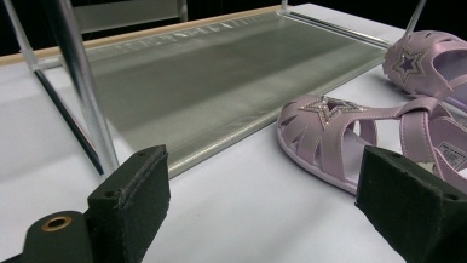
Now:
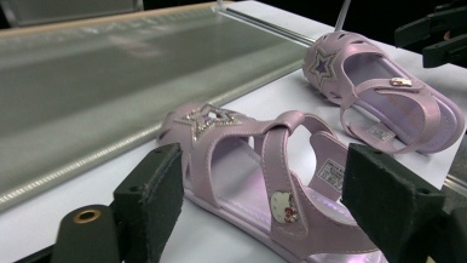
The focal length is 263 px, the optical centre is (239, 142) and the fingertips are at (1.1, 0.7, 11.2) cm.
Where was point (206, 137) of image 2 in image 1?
[336, 121]
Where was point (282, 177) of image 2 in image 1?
[424, 150]
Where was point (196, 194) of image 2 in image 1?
[324, 170]
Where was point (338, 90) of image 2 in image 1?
[426, 85]
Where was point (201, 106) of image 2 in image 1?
[320, 96]
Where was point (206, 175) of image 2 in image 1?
[338, 152]
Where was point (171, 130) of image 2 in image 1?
[297, 116]
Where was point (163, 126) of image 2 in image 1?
[284, 114]
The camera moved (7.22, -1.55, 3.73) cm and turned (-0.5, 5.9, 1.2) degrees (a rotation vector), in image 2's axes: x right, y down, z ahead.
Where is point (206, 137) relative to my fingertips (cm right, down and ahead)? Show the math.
In image 1: (336, 121)
Lens distortion: small
With the camera's turn undone = (336, 121) rotated by (0.5, -5.9, -1.2) degrees = (306, 118)
Parallax in x = 306 - 206 = 100 px
Pixels from centre = 306 - 239 = 67 px
Depth = (focal length × move right - pixels from centre × move ahead) / parallax = (263 × 7.22 - 67 × 3.73) / 100 = (1898.86 - 249.91) / 100 = 1648.95 / 100 = 16.5 cm
Right of the camera = (x - centre x) × depth / focal length = (206 - 239) × 16.5 / 263 = -2.1 cm
Down from the camera = (y - centre y) × depth / focal length = (137 - 142) × 16.5 / 263 = -0.3 cm
Offset = (right, down, depth) - fingertips = (-2.1, -0.3, 16.5) - (1.1, 0.7, 11.2) = (-3.2, -1.0, 5.3) cm
Would closing now pinch that exact spot? no
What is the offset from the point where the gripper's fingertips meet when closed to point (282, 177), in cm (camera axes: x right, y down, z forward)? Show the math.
In image 1: (424, 150)
Lens distortion: small
With the camera's turn undone = (424, 150) rotated by (0.5, -5.9, -1.2) degrees = (386, 144)
Parallax in x = 386 - 282 = 104 px
Pixels from centre = 386 - 239 = 147 px
Depth = (focal length × move right - pixels from centre × move ahead) / parallax = (263 × 7.22 - 147 × 3.73) / 104 = (1898.86 - 548.31) / 104 = 1350.55 / 104 = 13.0 cm
Right of the camera = (x - centre x) × depth / focal length = (282 - 239) × 13.0 / 263 = 2.1 cm
Down from the camera = (y - centre y) × depth / focal length = (177 - 142) × 13.0 / 263 = 1.7 cm
Offset = (right, down, depth) - fingertips = (2.1, 1.7, 13.0) - (1.1, 0.7, 11.2) = (1.0, 1.0, 1.8) cm
Would closing now pinch that exact spot? maybe
